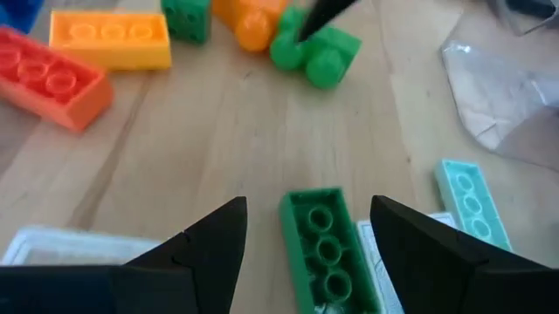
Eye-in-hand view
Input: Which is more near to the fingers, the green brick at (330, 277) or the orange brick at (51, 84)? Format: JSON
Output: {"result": "green brick"}
